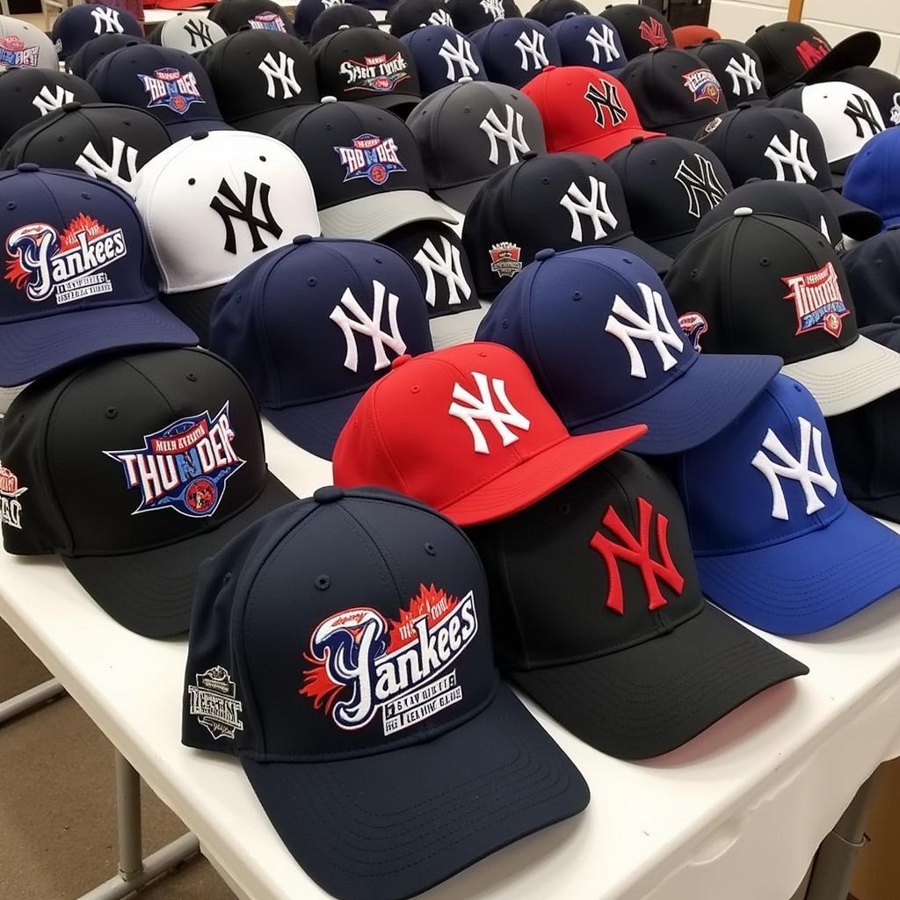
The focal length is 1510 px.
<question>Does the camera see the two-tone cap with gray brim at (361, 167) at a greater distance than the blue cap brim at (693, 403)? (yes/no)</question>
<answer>yes</answer>
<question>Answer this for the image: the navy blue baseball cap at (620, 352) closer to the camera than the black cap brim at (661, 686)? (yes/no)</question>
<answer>no</answer>
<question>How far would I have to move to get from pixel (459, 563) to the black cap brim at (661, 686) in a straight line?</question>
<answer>About 169 millimeters, straight-line.</answer>
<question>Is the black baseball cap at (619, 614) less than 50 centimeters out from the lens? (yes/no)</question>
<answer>no</answer>
